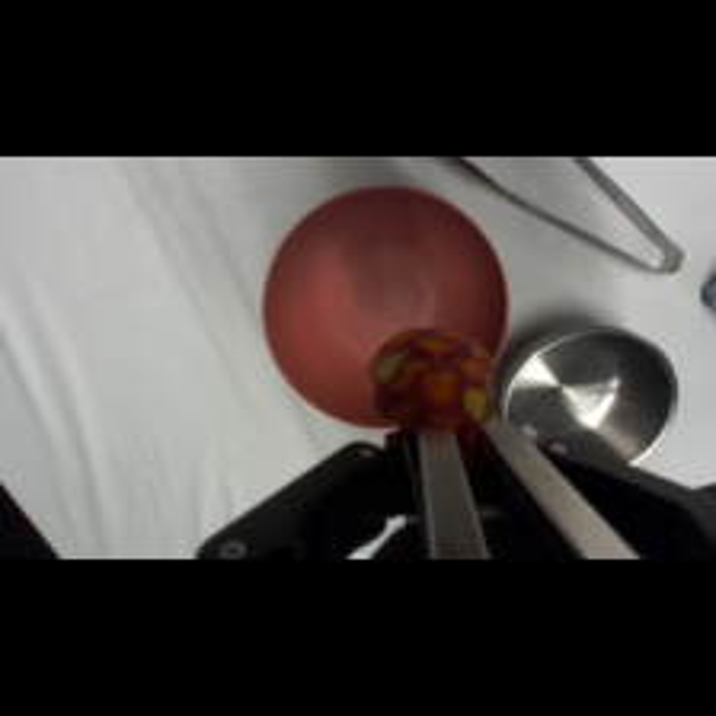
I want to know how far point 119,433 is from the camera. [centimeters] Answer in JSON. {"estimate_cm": 38.1}
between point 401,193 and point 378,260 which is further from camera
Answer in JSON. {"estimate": "point 378,260"}
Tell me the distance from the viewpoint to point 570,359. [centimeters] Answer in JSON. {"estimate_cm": 33.5}
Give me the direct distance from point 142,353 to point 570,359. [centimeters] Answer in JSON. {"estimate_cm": 38.2}
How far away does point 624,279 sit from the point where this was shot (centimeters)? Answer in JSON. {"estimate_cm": 31.4}
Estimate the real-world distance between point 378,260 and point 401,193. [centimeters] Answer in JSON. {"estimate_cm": 7.2}
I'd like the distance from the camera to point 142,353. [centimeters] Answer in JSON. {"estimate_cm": 35.4}
